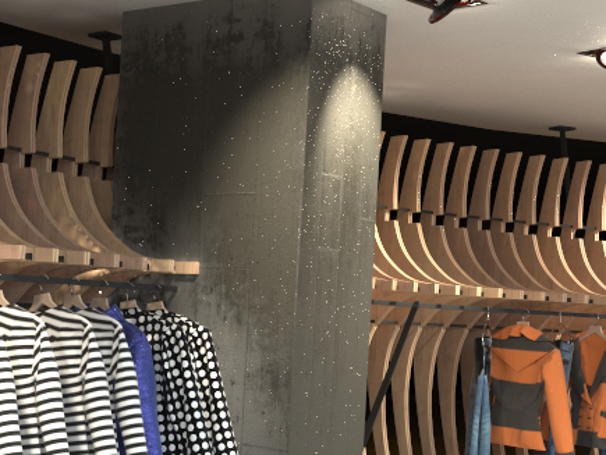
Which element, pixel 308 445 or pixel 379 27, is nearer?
pixel 308 445

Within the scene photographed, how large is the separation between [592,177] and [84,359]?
9329 mm

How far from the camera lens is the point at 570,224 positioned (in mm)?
8971

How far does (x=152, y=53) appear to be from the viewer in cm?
595

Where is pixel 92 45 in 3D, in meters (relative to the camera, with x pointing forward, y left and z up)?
(6.89, 1.18, 1.02)

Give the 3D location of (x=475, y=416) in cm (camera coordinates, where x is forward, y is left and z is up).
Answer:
(749, -103, -114)

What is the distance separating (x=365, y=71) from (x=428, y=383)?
3.00 metres

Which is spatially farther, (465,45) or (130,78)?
(465,45)

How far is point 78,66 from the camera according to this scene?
8193 millimetres

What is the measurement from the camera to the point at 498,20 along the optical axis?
6.01 meters

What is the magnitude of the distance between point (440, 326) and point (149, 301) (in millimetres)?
2828

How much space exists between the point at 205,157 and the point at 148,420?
1.32 metres

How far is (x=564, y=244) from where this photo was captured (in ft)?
29.6

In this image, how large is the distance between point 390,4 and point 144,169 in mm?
1375

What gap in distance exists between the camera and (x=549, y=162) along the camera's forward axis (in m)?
12.2

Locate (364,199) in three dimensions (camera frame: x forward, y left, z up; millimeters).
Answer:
(5824, -281, 127)

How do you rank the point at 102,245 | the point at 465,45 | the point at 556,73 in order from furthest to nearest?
the point at 556,73 → the point at 465,45 → the point at 102,245

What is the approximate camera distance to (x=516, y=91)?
25.7ft

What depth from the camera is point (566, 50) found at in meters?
6.62

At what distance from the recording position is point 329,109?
5.57 metres

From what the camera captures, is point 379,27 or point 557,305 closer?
point 379,27

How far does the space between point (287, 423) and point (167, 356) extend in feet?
1.97

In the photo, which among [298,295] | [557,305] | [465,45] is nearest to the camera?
[298,295]
